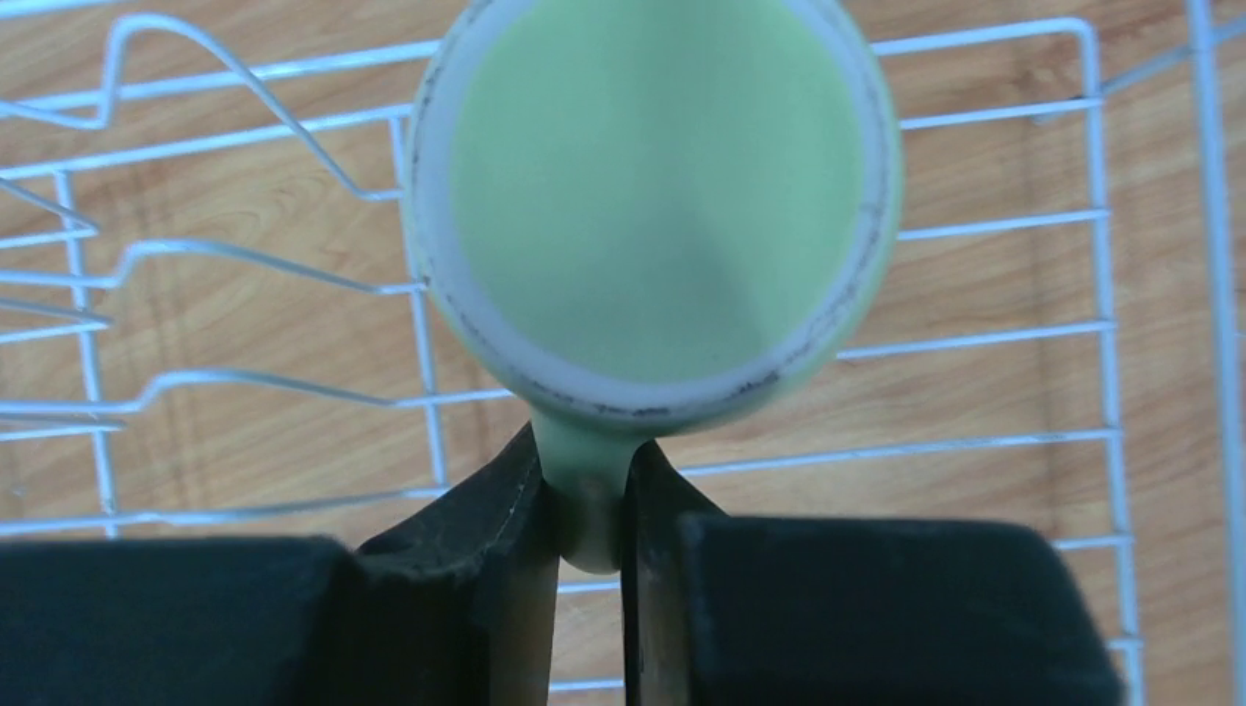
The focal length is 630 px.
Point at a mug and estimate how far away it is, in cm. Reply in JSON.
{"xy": [651, 169], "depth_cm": 7.8}
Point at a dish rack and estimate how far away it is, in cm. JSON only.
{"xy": [33, 418], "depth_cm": 22.1}
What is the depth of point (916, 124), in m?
0.193
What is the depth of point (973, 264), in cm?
19.5
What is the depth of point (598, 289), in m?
0.079
